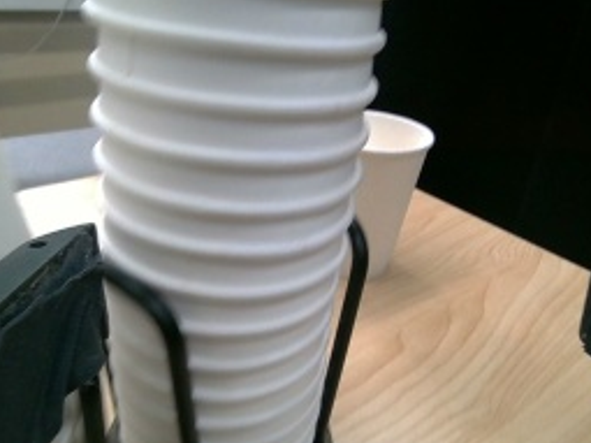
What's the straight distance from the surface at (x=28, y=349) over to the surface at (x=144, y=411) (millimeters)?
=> About 119mm apart.
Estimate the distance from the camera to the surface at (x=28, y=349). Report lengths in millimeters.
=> 69mm.
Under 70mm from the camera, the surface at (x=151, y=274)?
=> Nope
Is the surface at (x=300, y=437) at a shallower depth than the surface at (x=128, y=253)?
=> Nope
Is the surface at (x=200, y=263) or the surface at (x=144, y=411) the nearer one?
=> It looks like the surface at (x=200, y=263) is nearer.
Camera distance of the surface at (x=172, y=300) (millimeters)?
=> The camera is 147mm from the surface at (x=172, y=300).
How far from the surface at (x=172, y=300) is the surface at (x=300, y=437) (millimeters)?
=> My estimate is 90mm.
